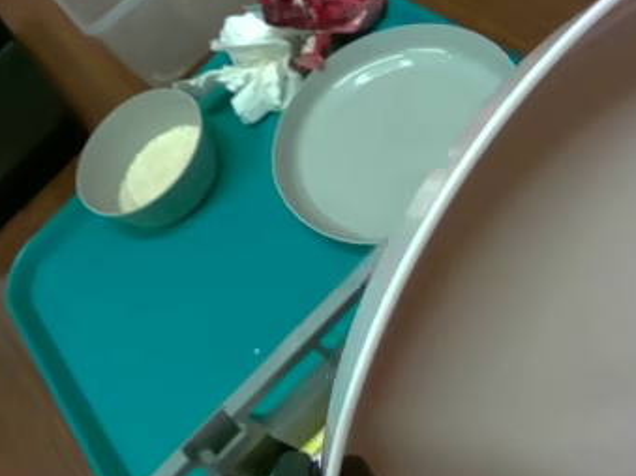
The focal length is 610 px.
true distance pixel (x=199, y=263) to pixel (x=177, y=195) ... 6cm
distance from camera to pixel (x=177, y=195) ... 47cm
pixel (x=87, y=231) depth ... 54cm
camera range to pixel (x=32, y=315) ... 51cm
